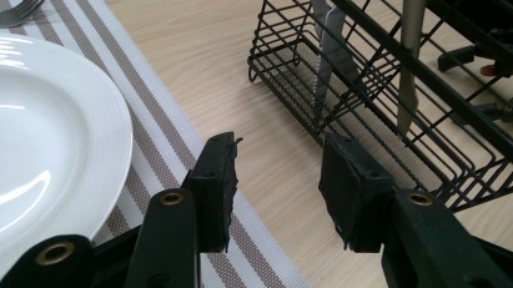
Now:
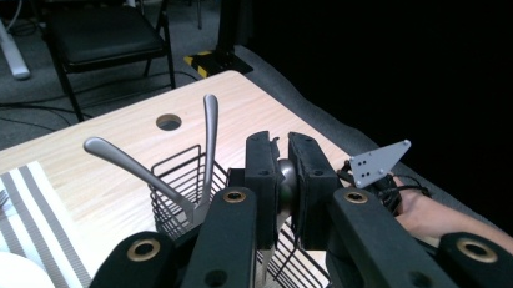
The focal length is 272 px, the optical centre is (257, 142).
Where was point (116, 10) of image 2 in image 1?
out of view
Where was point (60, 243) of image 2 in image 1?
[118, 63]
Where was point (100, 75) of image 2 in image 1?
out of view
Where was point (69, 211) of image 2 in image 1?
[127, 31]
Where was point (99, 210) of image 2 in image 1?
[165, 37]
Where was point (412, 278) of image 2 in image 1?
on the gripper
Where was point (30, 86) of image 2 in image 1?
out of view
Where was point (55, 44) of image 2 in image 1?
out of view
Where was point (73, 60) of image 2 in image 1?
out of view
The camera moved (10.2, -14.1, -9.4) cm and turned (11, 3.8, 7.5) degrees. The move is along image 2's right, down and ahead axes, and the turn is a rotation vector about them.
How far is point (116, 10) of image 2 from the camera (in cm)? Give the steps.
In image 1: out of view, so can't triangulate
Estimated depth: about 125.3 cm
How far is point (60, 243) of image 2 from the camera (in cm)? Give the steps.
In image 1: (118, 63)
Lens distortion: small
With the camera's turn undone = (118, 63) rotated by (-11, -3.8, -7.5) degrees = (93, 135)
Shift in y = 135 - 243 = -108 px
Pixels from centre = 135 - 142 = -7 px
Depth = (focal length * move down - pixels from centre * move ahead) / shift = (272 * (-14.1) - (-7) * (-9.4)) / (-108) = (-3835.2 - 65.8) / (-108) = -3901 / (-108) = 36.1 cm
